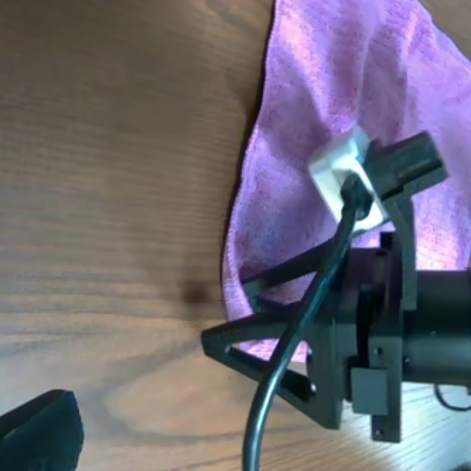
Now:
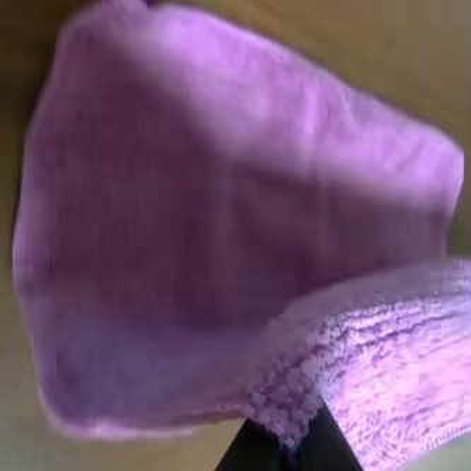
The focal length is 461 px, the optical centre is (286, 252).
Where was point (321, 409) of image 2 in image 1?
on the gripper
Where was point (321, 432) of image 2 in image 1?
on the gripper
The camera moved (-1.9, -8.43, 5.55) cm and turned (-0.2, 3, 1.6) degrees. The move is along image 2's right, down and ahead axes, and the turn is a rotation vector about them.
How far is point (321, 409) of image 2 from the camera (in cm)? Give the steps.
In image 1: it moves with the camera, so can't triangulate
Estimated depth ~ 8.3 cm
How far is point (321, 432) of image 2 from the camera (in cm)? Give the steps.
In image 1: it moves with the camera, so can't triangulate
Estimated depth ~ 7.3 cm
